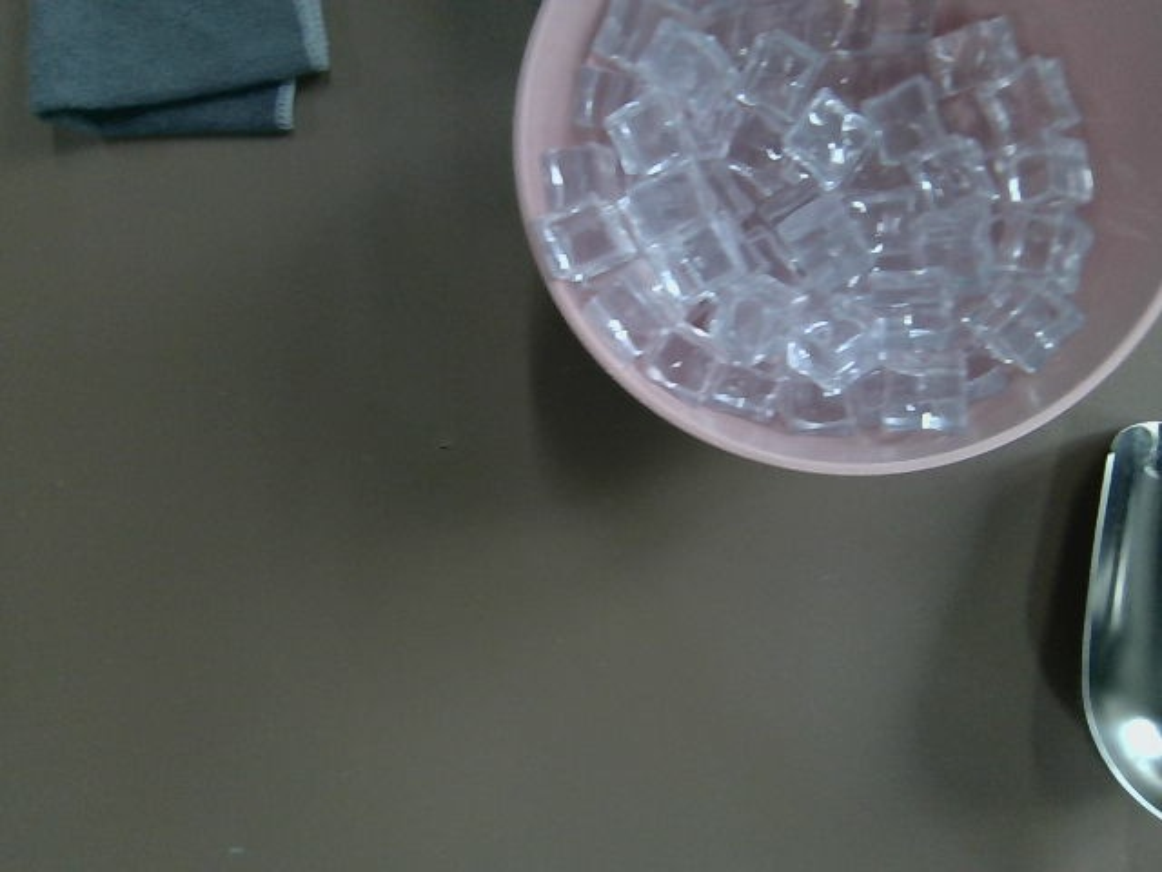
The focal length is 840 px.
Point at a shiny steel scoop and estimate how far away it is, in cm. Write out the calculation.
Pixel: (1122, 609)
Opposite edges: (1122, 431), (1122, 785)
Apparent size = 785 − 431 = 354 px
True size ≈ 13.1 cm
Depth = focal length × true size / apparent size = 840 × 13.1 / 354 = 31.1 cm
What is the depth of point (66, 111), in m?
0.37
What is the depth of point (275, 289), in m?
0.37
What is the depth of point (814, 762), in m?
0.35
